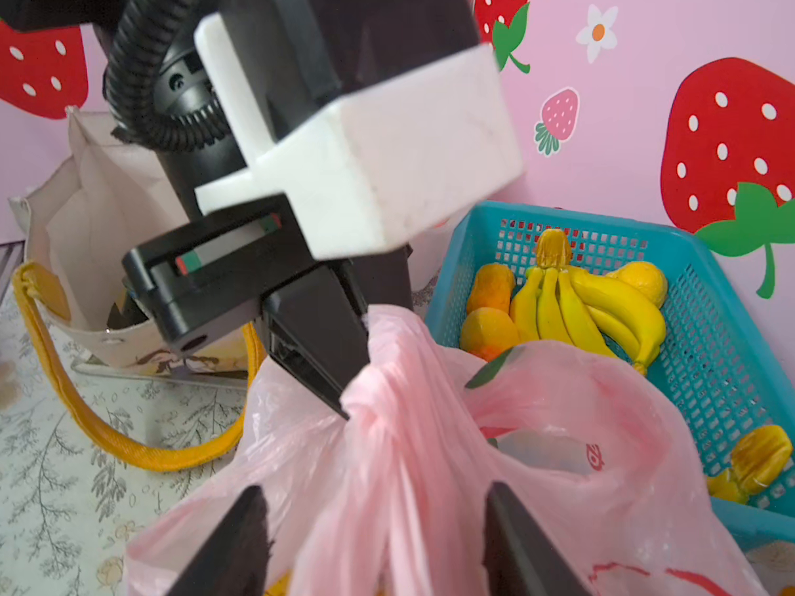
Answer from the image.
### If we cropped this photo down to only its left half, would the part of the blue basket at <716, 372> still be in it?
No.

### Are both of these false from the camera's view: 'the yellow fruit at <489, 331> is left of the gripper' and 'the gripper is right of the yellow fruit at <489, 331>'?
Yes.

